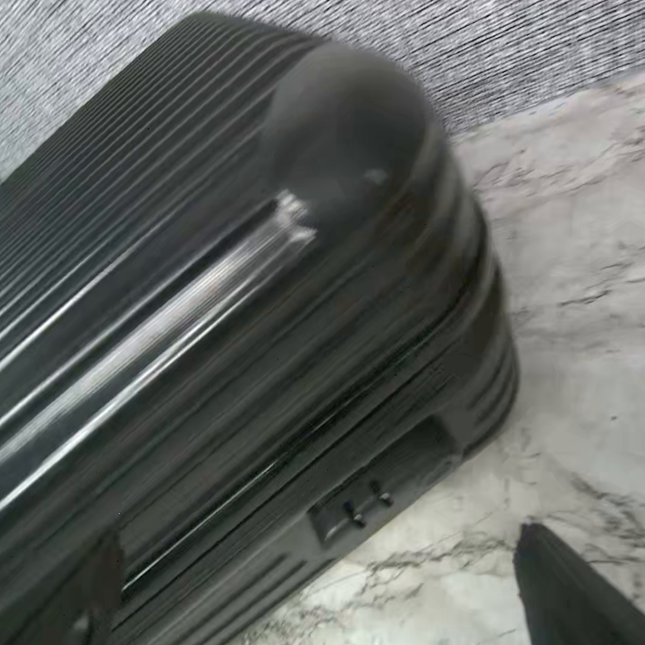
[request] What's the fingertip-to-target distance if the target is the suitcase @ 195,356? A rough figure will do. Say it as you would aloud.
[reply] Six centimetres.
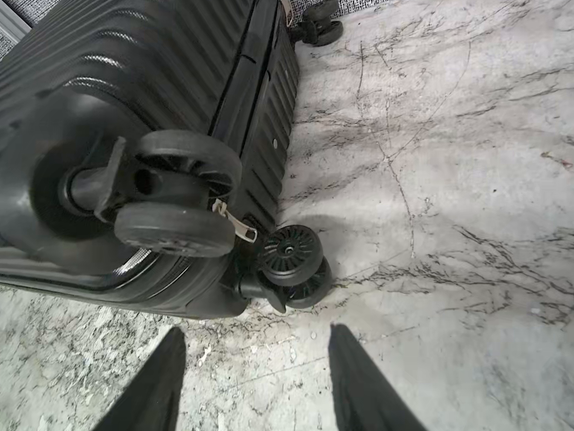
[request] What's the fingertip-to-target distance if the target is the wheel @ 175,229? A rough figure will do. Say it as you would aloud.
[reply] Five centimetres.
